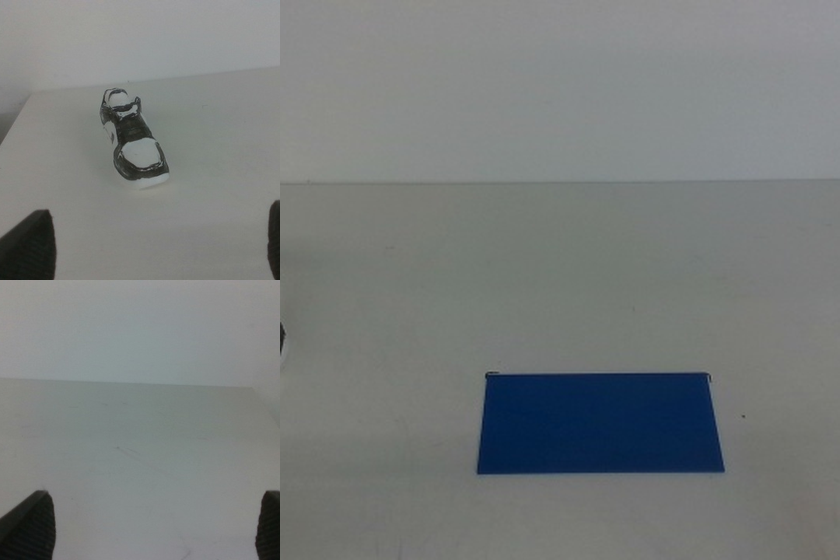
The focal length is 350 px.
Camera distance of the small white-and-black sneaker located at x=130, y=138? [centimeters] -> 37.9
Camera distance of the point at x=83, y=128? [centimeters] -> 51.8
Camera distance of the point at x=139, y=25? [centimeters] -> 59.9
